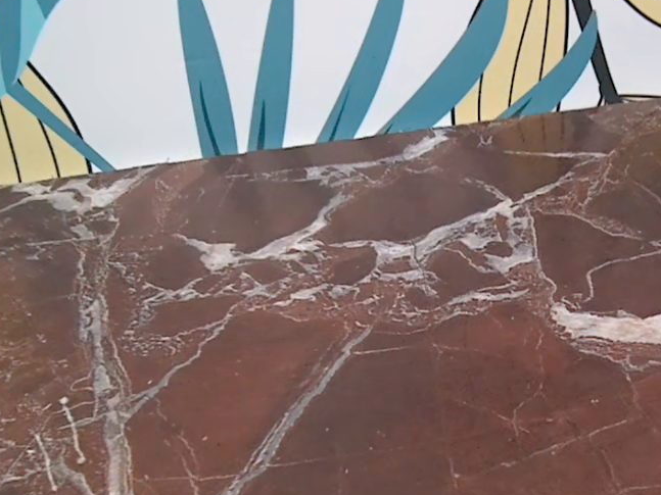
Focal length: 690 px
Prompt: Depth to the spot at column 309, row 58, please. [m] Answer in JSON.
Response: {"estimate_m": 0.453}

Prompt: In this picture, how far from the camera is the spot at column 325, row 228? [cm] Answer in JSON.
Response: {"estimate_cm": 37.1}

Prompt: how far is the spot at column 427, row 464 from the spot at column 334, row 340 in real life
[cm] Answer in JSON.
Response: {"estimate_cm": 7.7}

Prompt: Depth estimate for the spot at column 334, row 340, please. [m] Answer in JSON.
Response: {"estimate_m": 0.302}

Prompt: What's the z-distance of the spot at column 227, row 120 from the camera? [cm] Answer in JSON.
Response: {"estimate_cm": 47.2}

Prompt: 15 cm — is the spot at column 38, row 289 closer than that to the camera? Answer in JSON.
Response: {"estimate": false}

